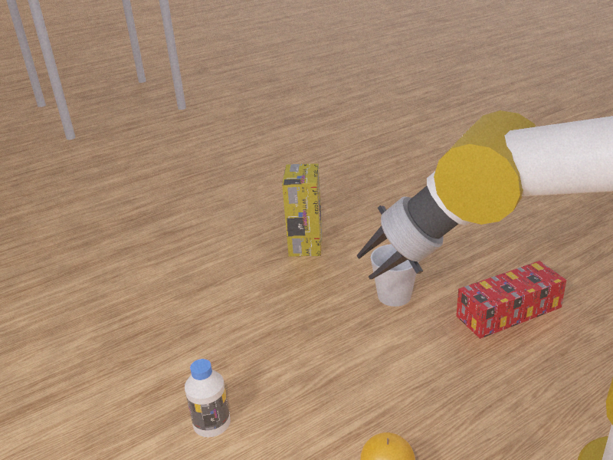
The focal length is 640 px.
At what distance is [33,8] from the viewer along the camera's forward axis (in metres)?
1.787

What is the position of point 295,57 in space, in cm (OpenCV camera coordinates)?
(-4.5, -70.6, 260.2)

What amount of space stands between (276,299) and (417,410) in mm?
374

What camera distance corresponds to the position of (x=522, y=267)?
1.167m

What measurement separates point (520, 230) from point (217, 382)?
78.8 cm

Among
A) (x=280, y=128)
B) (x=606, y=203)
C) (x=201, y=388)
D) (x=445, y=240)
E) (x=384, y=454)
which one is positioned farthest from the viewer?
(x=280, y=128)

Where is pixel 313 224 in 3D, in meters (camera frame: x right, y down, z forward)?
(0.015, -0.012, 1.315)

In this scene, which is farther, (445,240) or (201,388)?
(445,240)

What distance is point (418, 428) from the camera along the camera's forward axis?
95.0cm

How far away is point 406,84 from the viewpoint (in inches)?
88.10

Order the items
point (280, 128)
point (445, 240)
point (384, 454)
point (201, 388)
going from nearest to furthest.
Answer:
1. point (384, 454)
2. point (201, 388)
3. point (445, 240)
4. point (280, 128)

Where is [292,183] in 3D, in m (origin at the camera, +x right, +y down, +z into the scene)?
(-0.028, -0.092, 1.268)

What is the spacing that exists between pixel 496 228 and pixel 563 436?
57.2 cm

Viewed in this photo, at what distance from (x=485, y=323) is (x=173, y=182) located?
93.9cm

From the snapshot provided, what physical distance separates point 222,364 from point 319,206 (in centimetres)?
42.2

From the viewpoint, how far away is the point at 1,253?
4.737 ft

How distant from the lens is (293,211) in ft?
4.272

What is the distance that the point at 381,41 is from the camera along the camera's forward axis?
106.91 inches

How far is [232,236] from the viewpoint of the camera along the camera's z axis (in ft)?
4.741

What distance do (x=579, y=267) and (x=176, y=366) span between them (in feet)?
2.624

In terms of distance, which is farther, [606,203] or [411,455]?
[606,203]

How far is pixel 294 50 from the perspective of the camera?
2688 mm
